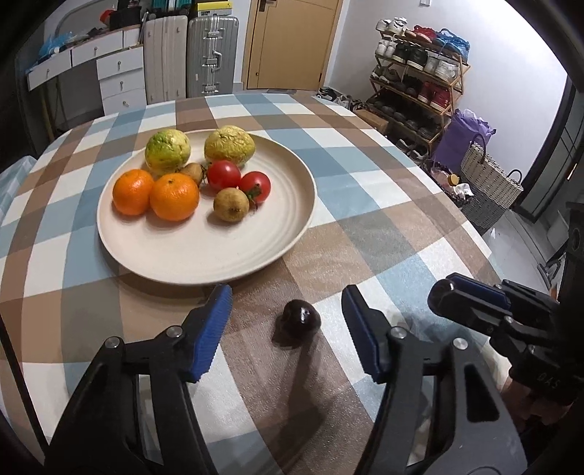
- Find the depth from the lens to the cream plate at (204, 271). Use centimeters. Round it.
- About 17 centimeters
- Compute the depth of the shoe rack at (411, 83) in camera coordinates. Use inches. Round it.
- About 51 inches
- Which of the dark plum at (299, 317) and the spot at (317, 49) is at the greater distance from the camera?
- The spot at (317, 49)
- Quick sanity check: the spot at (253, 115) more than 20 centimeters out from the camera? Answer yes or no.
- Yes
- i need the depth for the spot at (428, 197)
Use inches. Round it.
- About 12 inches
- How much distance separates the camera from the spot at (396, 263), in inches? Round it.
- About 8 inches
